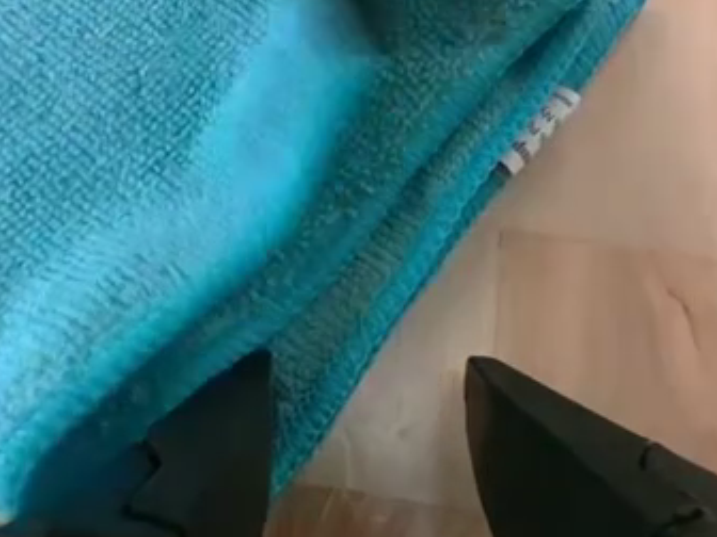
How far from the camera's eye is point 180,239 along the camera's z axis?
0.323 feet

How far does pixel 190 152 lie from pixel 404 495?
0.203 feet

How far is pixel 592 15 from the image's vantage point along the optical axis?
127mm

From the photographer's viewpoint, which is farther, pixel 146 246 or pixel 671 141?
pixel 671 141

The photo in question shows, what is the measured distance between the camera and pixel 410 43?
0.385ft

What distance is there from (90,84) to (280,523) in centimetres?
7.5

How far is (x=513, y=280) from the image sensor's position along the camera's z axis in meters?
0.118

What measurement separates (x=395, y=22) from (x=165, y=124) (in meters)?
0.043

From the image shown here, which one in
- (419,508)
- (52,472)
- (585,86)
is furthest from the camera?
(585,86)

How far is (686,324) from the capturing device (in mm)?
119

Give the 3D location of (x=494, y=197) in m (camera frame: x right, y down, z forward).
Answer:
(0.023, -0.012, 0.121)

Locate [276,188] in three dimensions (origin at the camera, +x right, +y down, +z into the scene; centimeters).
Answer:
(-1.3, -1.2, 10.3)

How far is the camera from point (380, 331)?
4.26 inches

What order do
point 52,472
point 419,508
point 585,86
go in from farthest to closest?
1. point 585,86
2. point 419,508
3. point 52,472

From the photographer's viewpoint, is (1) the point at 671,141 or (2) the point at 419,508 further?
(1) the point at 671,141

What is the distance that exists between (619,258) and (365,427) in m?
0.053

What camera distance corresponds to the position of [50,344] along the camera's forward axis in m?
0.089

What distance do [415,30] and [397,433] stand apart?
0.219ft

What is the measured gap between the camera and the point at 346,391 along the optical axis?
10.5 centimetres

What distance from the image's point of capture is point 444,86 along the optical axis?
11.5 centimetres

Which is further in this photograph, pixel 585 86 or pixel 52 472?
pixel 585 86

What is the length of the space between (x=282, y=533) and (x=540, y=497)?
0.132 feet

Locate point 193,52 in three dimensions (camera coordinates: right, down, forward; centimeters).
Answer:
(-2.7, -3.6, 11.2)
